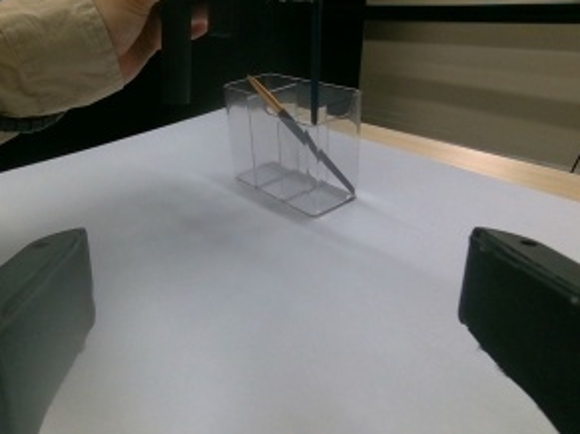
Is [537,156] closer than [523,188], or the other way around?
[523,188]

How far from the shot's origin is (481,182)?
0.43 meters

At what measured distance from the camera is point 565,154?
141.2 cm

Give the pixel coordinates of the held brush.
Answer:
(315,72)

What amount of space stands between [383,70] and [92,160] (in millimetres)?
1415

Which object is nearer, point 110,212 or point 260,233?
point 260,233

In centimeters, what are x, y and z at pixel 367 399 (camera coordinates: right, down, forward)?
(3.9, 9.3, 22.6)

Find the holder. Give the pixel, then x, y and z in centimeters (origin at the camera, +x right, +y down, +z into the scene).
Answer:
(295,146), at (0.4, -5.9, 36.8)

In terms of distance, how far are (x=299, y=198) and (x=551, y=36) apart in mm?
1271

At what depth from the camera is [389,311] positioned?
0.28 metres

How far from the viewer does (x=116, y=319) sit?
0.925ft

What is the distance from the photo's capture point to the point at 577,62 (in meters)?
1.30

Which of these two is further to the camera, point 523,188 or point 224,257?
point 523,188

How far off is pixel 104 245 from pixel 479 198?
334 mm

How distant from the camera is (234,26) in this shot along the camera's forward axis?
346mm

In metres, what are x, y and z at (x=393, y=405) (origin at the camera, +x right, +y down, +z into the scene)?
(0.051, 0.094, 0.223)

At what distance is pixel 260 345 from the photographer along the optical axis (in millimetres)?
259

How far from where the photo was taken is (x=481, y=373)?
23.9 centimetres

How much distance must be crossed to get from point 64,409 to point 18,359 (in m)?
0.20
